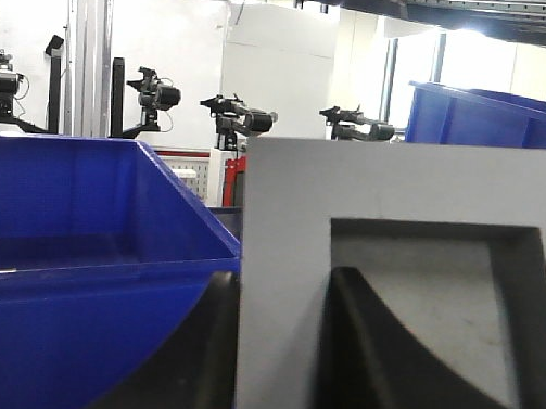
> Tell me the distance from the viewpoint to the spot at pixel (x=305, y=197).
4.8 inches
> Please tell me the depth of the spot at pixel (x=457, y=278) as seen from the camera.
5.2 inches
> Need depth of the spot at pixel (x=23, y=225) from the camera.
33.1 inches
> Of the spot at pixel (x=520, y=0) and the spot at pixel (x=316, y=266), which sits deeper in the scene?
the spot at pixel (x=520, y=0)
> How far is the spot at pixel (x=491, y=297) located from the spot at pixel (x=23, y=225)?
32.7 inches
